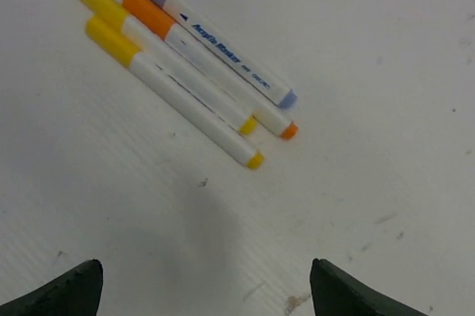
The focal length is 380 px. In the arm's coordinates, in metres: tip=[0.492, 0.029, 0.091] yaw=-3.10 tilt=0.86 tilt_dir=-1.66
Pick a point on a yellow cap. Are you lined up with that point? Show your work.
Yellow cap: at (108, 39)
Where the gripper would land, going straight down: (196, 250)
Gap right in the picture ≈ -0.050 m
Gap up in the picture ≈ 0.117 m
Picture right, in the arm's axes = (cos(yaw), sin(yaw)) = (cos(-3.10), sin(-3.10)) = (-0.999, -0.042)
Picture up, in the arm's axes = (-sin(yaw), cos(yaw)) = (0.042, -0.999)
Move = gap right · picture right + gap up · picture up = -0.050 · (-0.999, -0.042) + 0.117 · (0.042, -0.999) = (0.055, -0.115) m
Goal = tip + move = (0.492, 0.029) + (0.055, -0.115) = (0.547, -0.086) m
Length of the move = √(0.055² + (-0.115)²) = 0.127 m
Lined up (within 0.02 m)? 0.127 ≥ 0.02, so no
